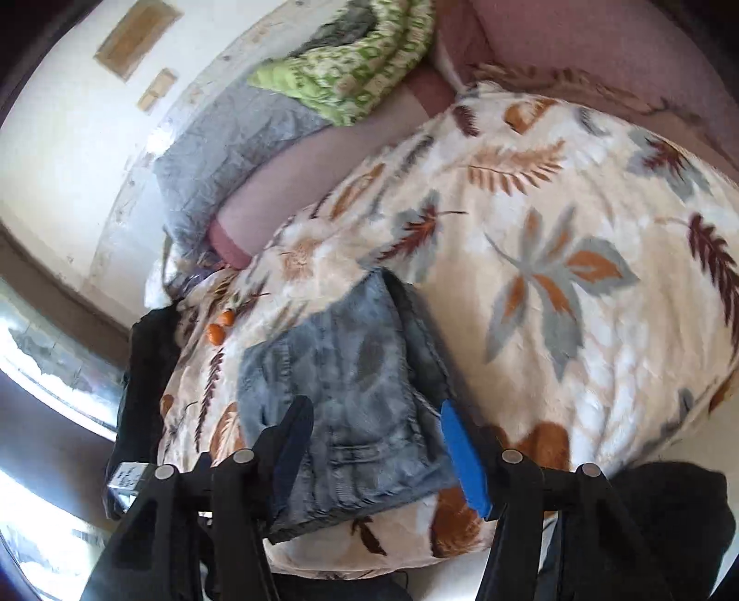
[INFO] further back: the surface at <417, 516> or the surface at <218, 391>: the surface at <218, 391>
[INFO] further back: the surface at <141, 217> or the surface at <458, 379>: the surface at <141, 217>
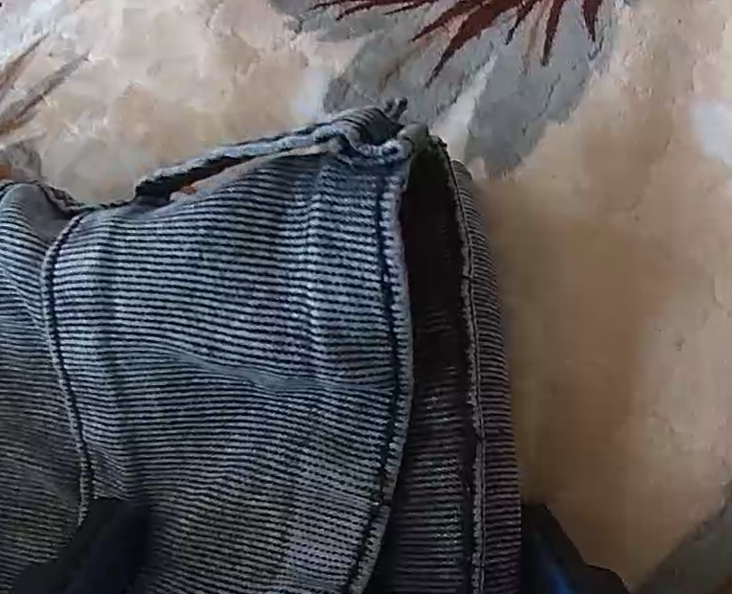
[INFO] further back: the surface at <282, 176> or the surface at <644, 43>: the surface at <644, 43>
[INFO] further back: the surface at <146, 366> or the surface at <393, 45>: the surface at <393, 45>
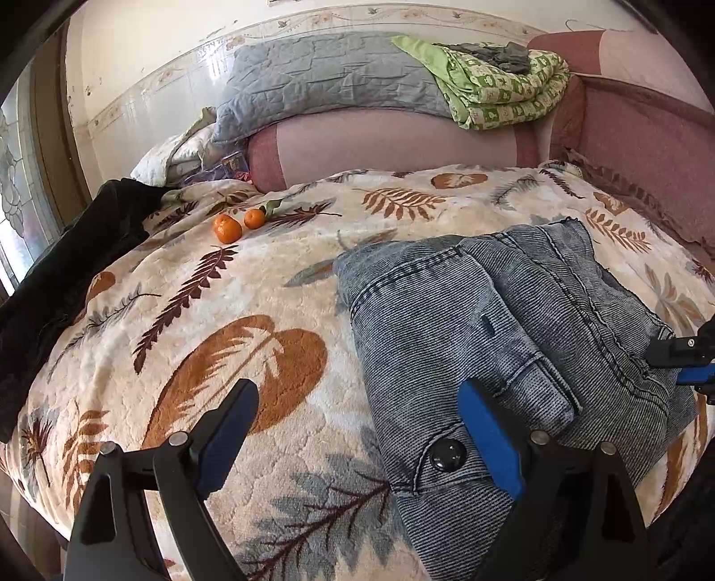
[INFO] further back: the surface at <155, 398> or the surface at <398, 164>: the surface at <398, 164>
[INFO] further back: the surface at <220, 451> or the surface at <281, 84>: the surface at <281, 84>
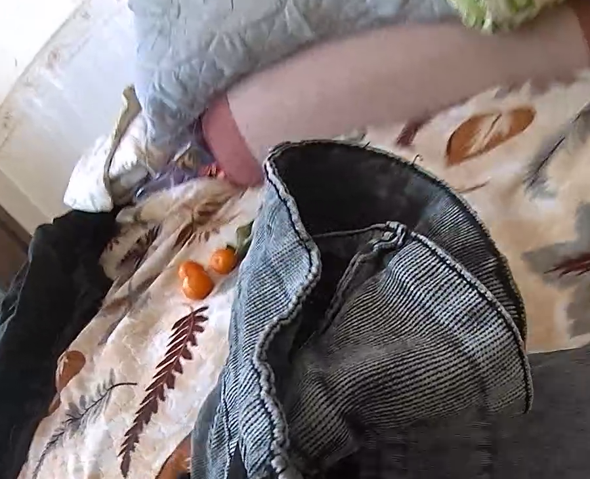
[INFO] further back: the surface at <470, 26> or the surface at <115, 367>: the surface at <470, 26>
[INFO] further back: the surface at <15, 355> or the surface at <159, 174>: the surface at <159, 174>
